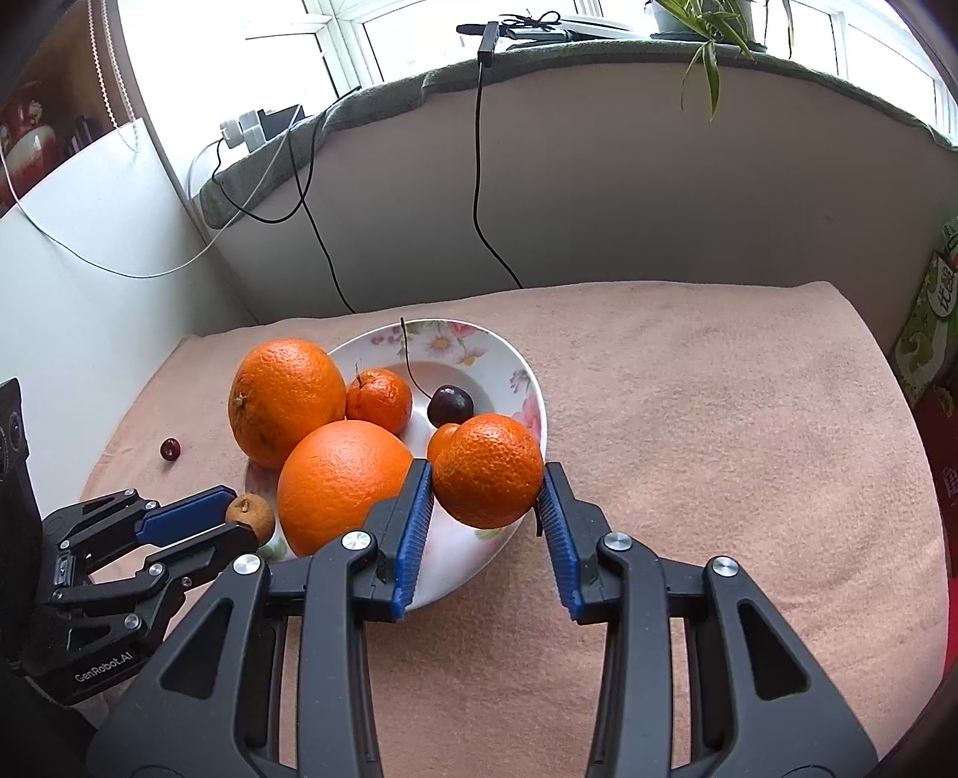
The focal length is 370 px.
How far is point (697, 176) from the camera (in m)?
0.287
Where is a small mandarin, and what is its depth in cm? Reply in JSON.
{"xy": [378, 399], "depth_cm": 19.3}
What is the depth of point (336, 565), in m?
0.068
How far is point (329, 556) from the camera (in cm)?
7.0
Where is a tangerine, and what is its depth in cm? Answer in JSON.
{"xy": [488, 470], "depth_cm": 10.1}
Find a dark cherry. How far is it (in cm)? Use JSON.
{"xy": [449, 404], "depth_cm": 19.1}
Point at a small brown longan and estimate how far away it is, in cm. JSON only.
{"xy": [250, 517], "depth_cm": 12.9}
